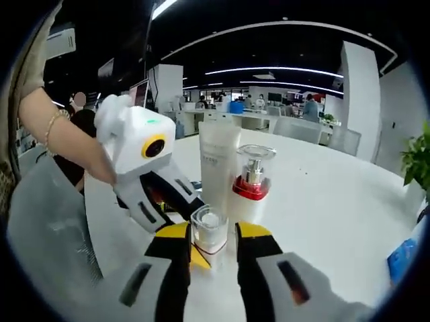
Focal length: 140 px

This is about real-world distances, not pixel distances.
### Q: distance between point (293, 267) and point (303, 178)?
0.45 meters.

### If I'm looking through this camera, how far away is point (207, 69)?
4.66 meters.

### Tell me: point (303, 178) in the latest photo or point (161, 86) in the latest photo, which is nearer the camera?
Point (303, 178) in the latest photo.

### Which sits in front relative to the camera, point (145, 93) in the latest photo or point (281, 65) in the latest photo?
Point (145, 93) in the latest photo.

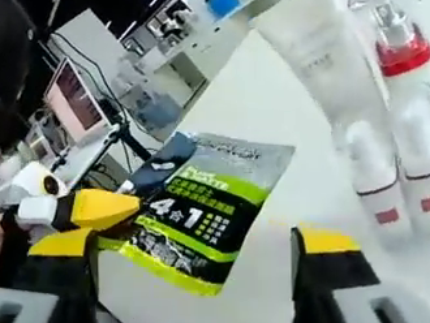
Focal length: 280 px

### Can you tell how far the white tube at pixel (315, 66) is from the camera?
0.16 meters.

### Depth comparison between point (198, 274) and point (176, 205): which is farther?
Point (176, 205).

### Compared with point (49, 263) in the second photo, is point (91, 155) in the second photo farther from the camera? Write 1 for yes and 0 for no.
1

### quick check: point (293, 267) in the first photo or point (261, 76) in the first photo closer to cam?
Point (293, 267) in the first photo.

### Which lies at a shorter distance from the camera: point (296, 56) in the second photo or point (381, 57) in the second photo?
Point (381, 57) in the second photo.

